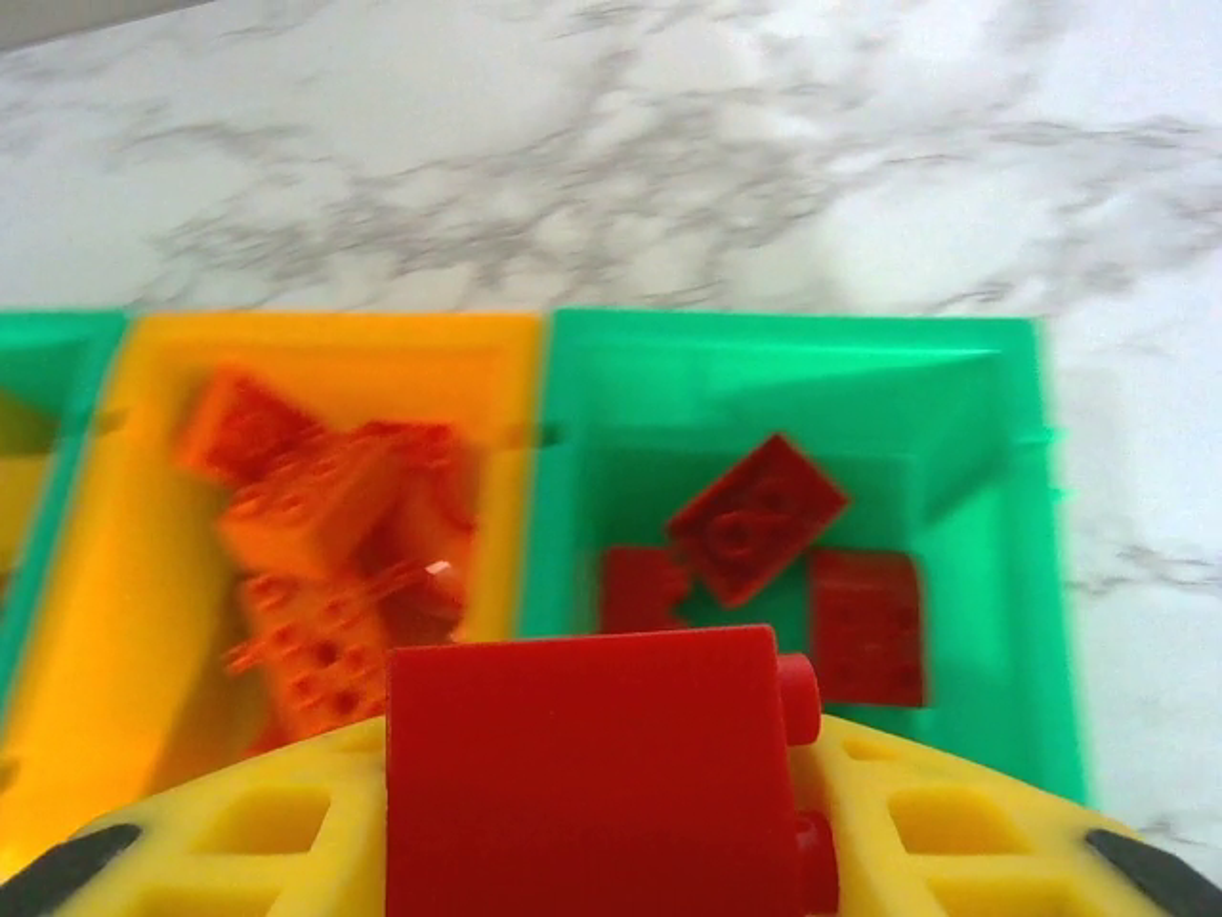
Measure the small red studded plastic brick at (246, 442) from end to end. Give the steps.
True size ≈ 3.1 cm
Opposite edges: (224, 484), (274, 392)
Size in pixels = √((274 − 224)² + (484 − 392)²) = 105 px
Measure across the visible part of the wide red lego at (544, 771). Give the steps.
True size ≈ 3.7 cm
Opposite edges: (388, 771), (787, 771)
Size in pixels = 787 − 388 = 399 px
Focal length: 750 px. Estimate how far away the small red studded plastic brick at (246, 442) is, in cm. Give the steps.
Depth = focal length × true size ÷ size in pixels = 750 × 3.1 ÷ 105 = 22.1 cm
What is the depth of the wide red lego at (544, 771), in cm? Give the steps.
Depth = focal length × true size ÷ size in pixels = 750 × 3.7 ÷ 399 = 7.0 cm
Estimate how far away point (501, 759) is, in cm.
7.1
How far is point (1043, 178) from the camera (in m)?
0.275
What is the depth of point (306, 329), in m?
0.203
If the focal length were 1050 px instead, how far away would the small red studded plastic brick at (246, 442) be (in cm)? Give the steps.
Depth = focal length × true size ÷ size in pixels = 1050 × 3.1 ÷ 105 = 31.0 cm
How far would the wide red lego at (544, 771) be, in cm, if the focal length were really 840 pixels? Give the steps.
Depth = focal length × true size ÷ size in pixels = 840 × 3.7 ÷ 399 = 7.8 cm
